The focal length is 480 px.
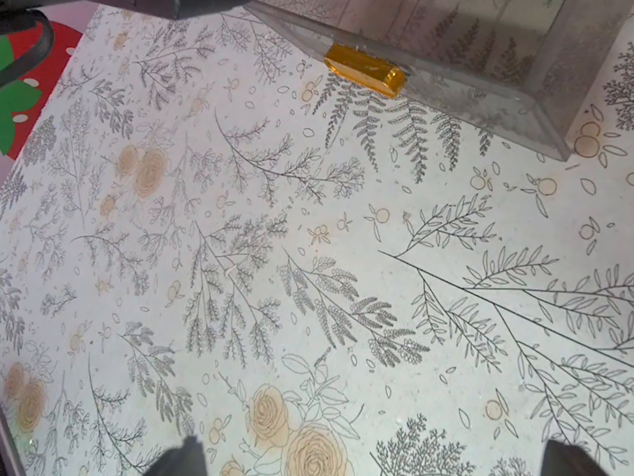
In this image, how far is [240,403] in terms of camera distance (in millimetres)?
299

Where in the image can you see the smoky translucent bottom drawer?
[478, 109]

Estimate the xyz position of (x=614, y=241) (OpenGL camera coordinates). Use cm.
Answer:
(12.7, -0.1, -19.4)

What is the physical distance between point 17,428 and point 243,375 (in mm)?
251

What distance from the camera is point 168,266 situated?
0.372m

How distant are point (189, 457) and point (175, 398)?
24.8 cm

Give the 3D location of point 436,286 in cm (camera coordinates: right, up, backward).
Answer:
(6.1, -2.2, -24.1)

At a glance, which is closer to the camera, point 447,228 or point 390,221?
point 447,228

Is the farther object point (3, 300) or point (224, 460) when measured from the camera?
point (3, 300)

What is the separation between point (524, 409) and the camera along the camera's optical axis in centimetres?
20.3

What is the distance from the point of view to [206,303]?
337 millimetres

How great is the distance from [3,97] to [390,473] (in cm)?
60.3

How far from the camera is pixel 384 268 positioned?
261 mm

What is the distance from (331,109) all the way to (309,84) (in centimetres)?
3.0

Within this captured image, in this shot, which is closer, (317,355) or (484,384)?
(484,384)

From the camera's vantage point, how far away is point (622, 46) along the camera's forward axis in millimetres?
208

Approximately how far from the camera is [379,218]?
0.271 metres

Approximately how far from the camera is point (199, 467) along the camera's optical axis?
0.342 feet
